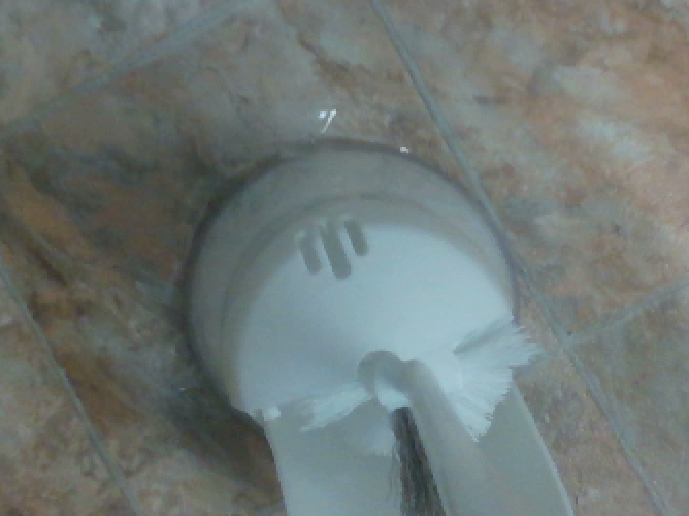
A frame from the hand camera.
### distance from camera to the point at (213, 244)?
510 mm

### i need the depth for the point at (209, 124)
525 mm

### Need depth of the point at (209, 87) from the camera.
524 mm

